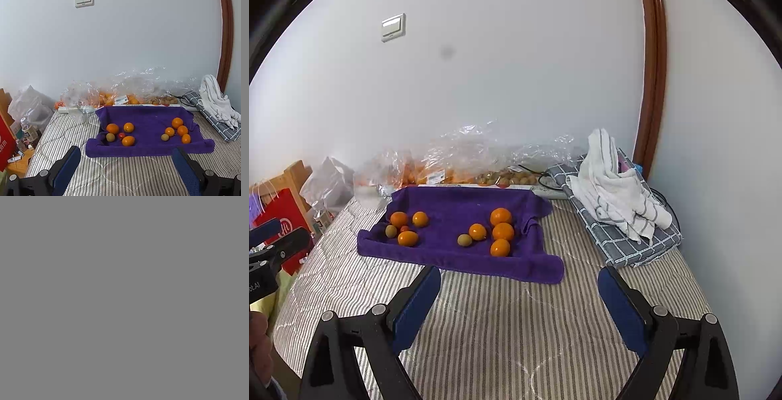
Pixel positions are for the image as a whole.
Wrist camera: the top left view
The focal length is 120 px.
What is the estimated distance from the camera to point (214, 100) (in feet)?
1.375

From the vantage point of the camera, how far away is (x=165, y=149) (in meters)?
0.302

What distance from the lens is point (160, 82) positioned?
544mm

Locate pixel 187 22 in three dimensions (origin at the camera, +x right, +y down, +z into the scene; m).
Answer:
(0.335, -0.404, 0.486)

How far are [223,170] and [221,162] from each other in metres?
0.033

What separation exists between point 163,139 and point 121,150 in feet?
0.465

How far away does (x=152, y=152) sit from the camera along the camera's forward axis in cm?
30.6

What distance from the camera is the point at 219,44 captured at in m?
0.526

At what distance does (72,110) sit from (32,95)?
237 millimetres

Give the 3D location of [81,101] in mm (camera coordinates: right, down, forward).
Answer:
(-167, 11, 508)

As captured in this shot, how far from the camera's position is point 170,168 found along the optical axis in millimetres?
271

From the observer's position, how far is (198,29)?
0.496 meters

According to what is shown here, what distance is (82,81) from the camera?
553mm

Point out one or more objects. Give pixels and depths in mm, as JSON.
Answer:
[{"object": "small green-brown fruit", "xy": [110, 137], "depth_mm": 357}, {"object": "striped bed", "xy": [120, 185], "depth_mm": 239}, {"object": "bottle", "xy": [27, 129], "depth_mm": 421}, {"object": "folded checked cloth", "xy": [217, 122], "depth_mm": 365}, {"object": "small red fruit", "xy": [121, 135], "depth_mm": 362}, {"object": "purple towel", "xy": [149, 122], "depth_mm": 439}]

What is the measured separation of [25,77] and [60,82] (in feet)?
0.804

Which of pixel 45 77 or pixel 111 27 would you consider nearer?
pixel 111 27

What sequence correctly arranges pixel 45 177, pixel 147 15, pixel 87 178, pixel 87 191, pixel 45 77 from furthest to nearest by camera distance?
pixel 45 77 > pixel 147 15 > pixel 87 178 > pixel 87 191 > pixel 45 177

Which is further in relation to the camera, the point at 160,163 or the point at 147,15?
the point at 147,15
